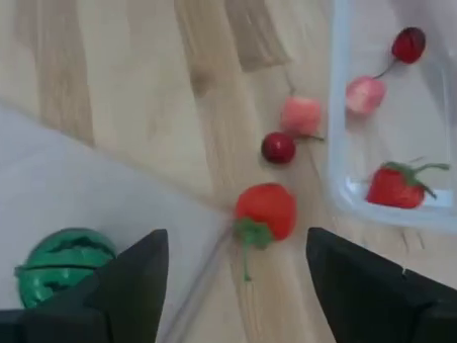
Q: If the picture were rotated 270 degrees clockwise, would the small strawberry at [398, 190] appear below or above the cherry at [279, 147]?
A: Above
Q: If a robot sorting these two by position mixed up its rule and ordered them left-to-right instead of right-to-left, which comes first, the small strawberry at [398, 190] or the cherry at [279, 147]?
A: The cherry
